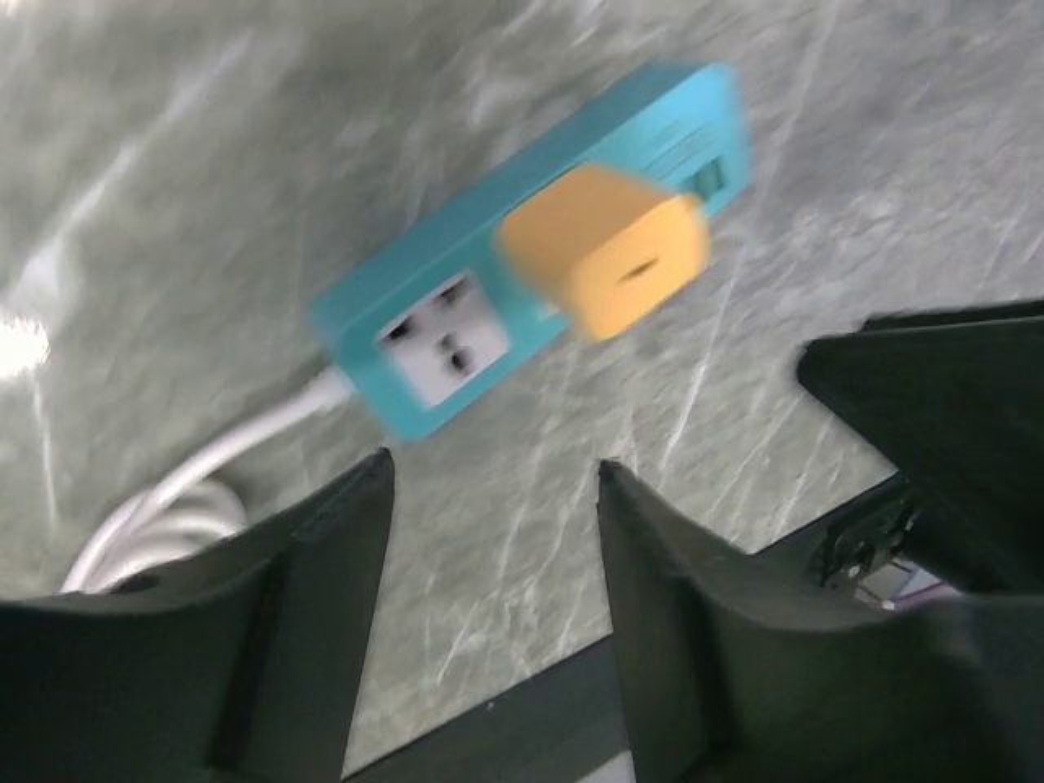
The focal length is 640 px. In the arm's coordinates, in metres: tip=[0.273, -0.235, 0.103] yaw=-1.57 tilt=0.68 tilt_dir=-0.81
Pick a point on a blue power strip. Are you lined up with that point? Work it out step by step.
Blue power strip: pixel (426, 325)
Where the gripper would land if lowered vertically: (402, 381)
Offset right in the picture ~ 0.008 m
Offset up in the picture ~ 0.017 m
Picture right, in the arm's axes = (cos(yaw), sin(yaw)) = (cos(-1.57), sin(-1.57)) = (0.001, -1.000)
Picture up, in the arm's axes = (-sin(yaw), cos(yaw)) = (1.000, 0.001)
Move = offset right * picture right + offset up * picture up = 0.008 * (0.001, -1.000) + 0.017 * (1.000, 0.001) = (0.017, -0.008) m
Target = tip + move = (0.273, -0.235) + (0.017, -0.008) = (0.290, -0.243) m
Distance to move = sqrt(0.017**2 + (-0.008)**2) = 0.019 m
Lined up (within 0.02 m)? 0.019 < 0.02, so yes
